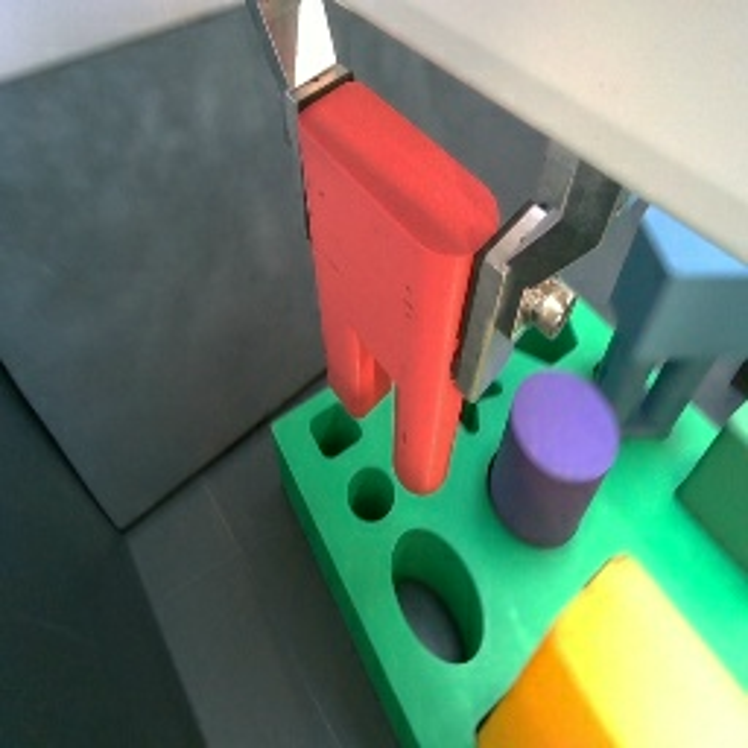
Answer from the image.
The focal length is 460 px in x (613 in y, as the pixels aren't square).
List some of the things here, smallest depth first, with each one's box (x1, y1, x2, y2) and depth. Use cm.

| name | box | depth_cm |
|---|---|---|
| yellow block | [479, 558, 748, 748] | 11.4 |
| blue block | [599, 207, 748, 435] | 20.1 |
| purple cylinder | [488, 371, 619, 546] | 21.2 |
| green block | [678, 403, 748, 570] | 23.2 |
| green board with holes | [275, 304, 748, 748] | 24.2 |

